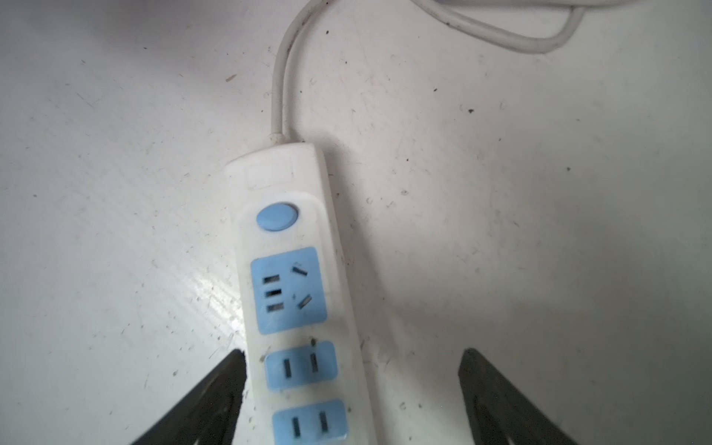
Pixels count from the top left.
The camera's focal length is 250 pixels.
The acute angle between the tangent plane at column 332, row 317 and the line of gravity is 87 deg.
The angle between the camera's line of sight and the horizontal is 83 deg.
